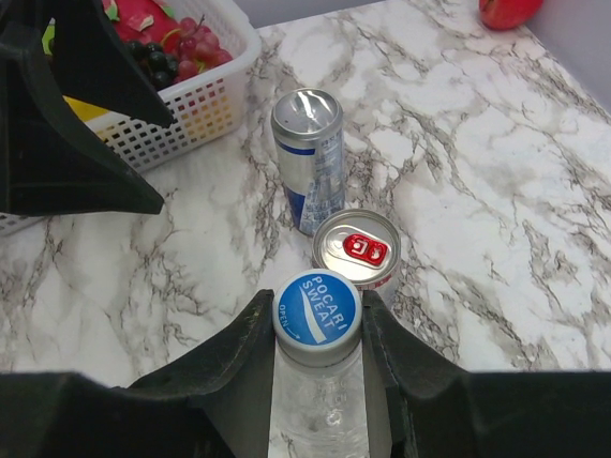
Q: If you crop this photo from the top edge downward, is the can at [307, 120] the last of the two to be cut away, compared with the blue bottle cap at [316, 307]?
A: no
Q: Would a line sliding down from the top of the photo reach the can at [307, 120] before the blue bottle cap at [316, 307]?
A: yes
